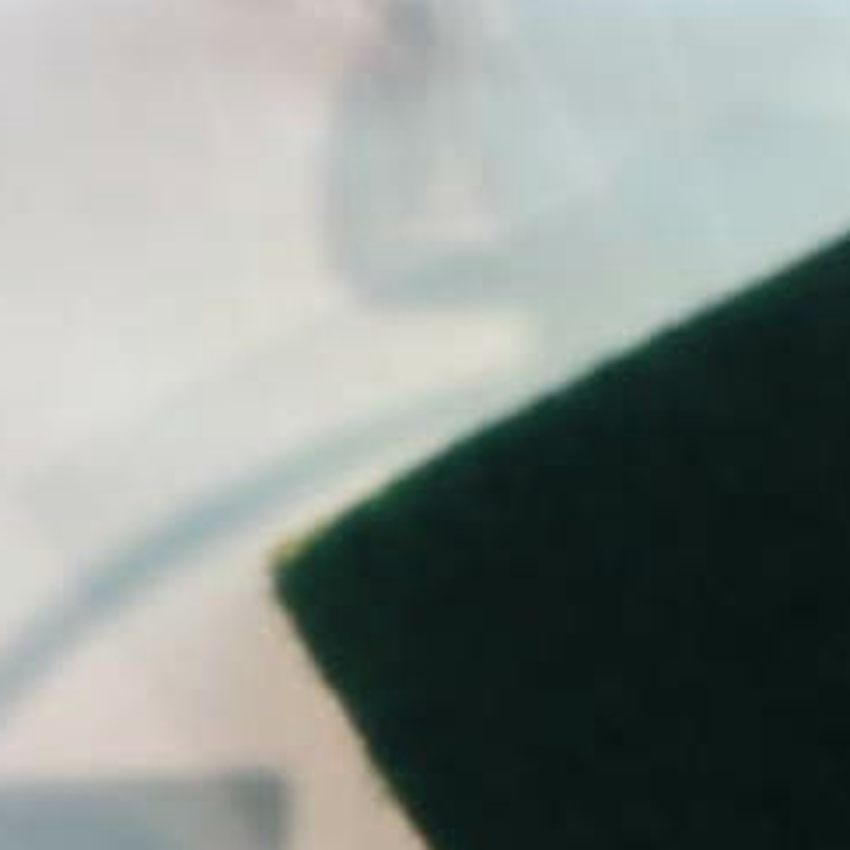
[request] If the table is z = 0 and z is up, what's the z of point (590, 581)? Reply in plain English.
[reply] Its height is 2.9 cm.
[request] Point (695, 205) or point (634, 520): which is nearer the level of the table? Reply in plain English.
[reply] Point (695, 205) is lower.
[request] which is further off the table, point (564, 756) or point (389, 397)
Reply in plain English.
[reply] It's point (564, 756).
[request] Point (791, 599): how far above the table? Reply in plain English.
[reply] It's 2.9 cm up.
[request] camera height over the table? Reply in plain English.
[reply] It's 13.1 cm up.
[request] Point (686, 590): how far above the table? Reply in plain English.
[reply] Its height is 2.9 cm.
